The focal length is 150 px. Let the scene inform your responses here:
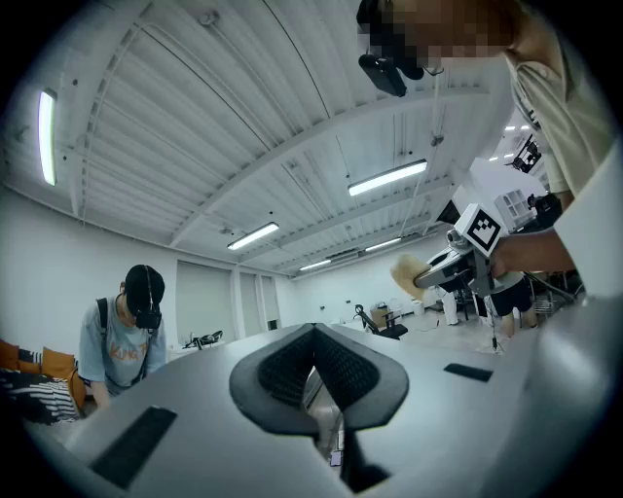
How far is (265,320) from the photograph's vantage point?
14.464ft

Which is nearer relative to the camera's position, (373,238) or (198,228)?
(198,228)

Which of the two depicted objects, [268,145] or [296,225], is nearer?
[268,145]

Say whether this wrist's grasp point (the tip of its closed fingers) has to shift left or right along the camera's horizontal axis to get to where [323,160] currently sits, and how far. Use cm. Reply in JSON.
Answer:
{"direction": "right", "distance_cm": 15.0}

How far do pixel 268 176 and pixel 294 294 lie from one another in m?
4.986

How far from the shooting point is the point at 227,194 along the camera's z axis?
5.552ft

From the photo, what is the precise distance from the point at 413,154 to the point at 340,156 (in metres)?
1.280

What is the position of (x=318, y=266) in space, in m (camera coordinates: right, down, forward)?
(0.256, 0.581, 5.614)

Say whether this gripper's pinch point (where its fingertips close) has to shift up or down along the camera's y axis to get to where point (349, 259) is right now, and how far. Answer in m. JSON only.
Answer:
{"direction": "down", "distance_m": 0.257}

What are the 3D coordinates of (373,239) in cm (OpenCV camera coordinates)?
(198.0, -36.5, 454.4)

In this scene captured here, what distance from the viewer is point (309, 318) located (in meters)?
5.620

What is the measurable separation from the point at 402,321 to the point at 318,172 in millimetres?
4895

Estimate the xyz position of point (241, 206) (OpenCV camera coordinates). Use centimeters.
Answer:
(-118.6, -75.1, 229.0)

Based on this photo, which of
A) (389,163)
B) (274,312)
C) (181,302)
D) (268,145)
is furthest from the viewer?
(274,312)

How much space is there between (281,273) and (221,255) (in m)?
2.982

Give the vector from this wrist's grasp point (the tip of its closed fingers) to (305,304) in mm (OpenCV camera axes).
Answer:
(-294, 2168, 5707)

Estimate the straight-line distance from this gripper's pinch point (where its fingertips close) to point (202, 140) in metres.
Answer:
2.000

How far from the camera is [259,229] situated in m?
2.464

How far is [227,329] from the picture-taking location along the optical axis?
10.706 feet

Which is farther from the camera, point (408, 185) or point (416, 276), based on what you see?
point (408, 185)

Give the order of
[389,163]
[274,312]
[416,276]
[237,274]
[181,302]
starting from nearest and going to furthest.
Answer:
[416,276]
[389,163]
[181,302]
[237,274]
[274,312]

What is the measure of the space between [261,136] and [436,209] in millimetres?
4779

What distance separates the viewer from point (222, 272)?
3.817m

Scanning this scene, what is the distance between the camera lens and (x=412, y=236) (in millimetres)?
4888

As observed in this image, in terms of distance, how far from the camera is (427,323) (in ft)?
10.241

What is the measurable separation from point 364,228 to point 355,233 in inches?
13.82

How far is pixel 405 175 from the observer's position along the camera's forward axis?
1799 millimetres
